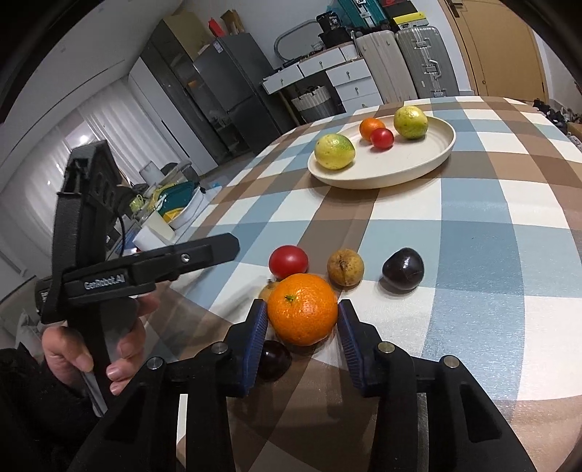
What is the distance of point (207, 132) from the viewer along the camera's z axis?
2350 millimetres

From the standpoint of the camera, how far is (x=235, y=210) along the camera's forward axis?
0.324 meters

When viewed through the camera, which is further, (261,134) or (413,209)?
(261,134)

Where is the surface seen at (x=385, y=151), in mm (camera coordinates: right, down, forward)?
(102, -121, 238)

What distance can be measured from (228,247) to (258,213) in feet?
0.512

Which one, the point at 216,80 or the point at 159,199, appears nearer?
the point at 159,199

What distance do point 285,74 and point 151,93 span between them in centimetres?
204.8

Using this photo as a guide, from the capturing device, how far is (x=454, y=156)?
18.1cm

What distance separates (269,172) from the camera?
1.222ft

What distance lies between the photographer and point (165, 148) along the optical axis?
259.7 centimetres

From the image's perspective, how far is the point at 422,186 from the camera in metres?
0.175

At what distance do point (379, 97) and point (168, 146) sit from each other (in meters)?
2.886

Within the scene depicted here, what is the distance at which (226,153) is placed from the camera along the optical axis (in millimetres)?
2566

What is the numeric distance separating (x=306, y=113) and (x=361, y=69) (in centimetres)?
65.4

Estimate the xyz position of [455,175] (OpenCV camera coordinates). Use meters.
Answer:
(0.143, -0.071, 0.164)

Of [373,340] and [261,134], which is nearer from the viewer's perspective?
[373,340]

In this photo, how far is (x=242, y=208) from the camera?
0.317 metres

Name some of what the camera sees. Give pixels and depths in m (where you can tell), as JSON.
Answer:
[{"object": "brown fruit", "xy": [345, 267], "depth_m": 0.132}, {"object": "red tomato", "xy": [288, 260], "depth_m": 0.159}, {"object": "cream plate", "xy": [400, 170]}, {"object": "orange", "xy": [303, 309], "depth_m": 0.096}, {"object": "dark plum", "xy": [403, 269], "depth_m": 0.114}]
